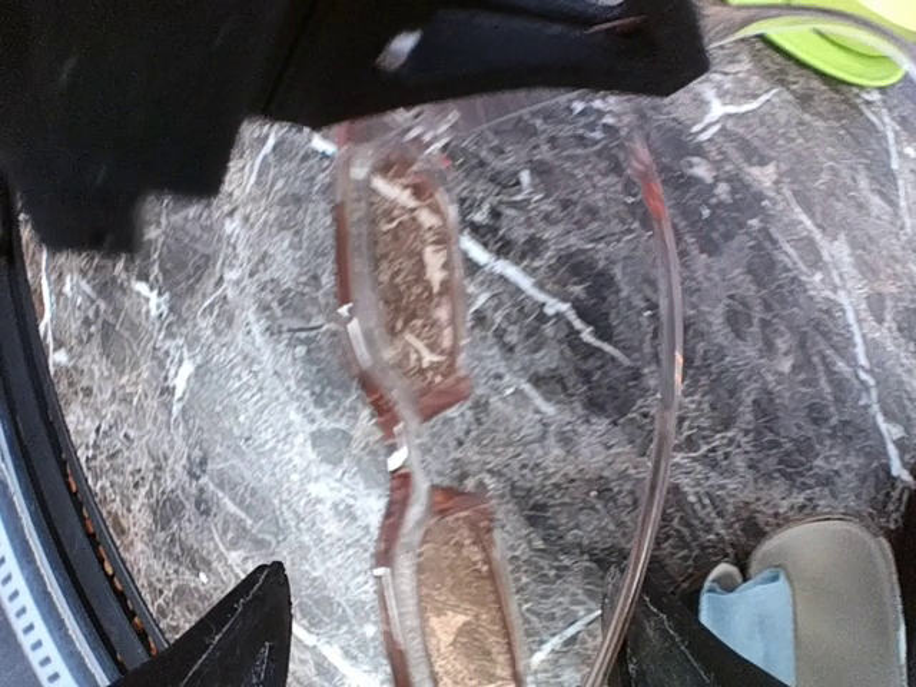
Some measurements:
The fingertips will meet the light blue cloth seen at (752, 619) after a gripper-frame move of 115 mm right, 65 mm down and 20 mm forward.
